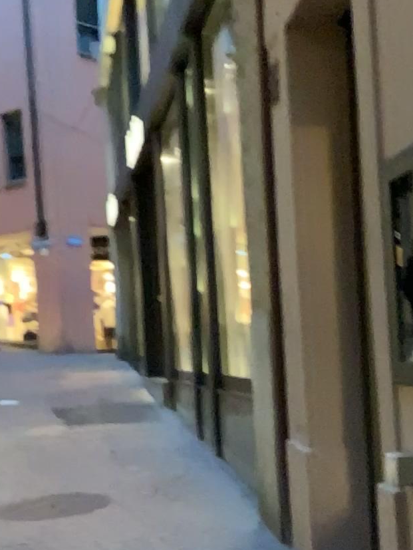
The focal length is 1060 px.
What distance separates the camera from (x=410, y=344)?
286 centimetres

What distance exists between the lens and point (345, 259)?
4291 mm

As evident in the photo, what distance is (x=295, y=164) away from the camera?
4.59 meters

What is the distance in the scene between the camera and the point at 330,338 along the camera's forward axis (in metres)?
4.52
